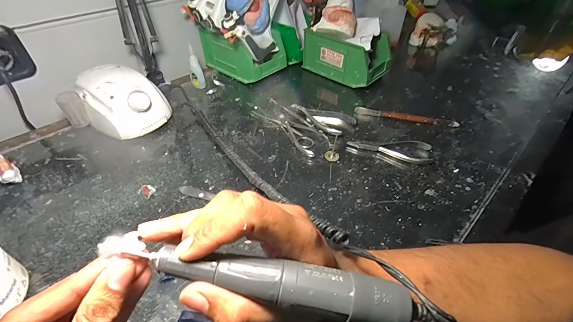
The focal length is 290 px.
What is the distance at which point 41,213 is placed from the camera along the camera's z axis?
0.36 meters

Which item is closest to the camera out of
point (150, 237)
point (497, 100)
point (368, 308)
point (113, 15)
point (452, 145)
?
point (368, 308)

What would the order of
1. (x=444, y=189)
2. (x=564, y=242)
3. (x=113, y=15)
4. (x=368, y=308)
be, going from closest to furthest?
(x=368, y=308) < (x=444, y=189) < (x=113, y=15) < (x=564, y=242)

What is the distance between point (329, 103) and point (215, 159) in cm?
33.8

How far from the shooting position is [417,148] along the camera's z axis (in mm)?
450

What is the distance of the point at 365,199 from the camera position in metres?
0.38

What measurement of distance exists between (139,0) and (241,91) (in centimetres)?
22.6

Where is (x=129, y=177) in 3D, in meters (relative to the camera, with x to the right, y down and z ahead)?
(-0.225, 0.023, 0.411)

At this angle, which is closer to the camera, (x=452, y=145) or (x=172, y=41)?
(x=452, y=145)

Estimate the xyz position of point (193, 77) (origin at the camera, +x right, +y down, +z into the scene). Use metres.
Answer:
(-0.188, -0.168, 0.579)

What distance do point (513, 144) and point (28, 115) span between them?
2.625ft

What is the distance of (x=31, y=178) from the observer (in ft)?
1.33

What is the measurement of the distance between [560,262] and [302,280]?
25.1 centimetres

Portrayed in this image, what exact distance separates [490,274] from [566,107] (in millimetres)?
486

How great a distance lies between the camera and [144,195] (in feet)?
1.25

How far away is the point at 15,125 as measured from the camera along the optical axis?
0.50 m

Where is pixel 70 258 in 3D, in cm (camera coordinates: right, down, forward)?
(-24.0, 10.9, 31.8)

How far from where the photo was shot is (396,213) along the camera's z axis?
360 mm

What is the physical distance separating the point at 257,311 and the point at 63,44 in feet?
1.84

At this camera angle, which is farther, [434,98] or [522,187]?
[434,98]

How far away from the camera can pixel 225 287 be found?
0.520ft

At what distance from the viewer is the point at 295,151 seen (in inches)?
17.68
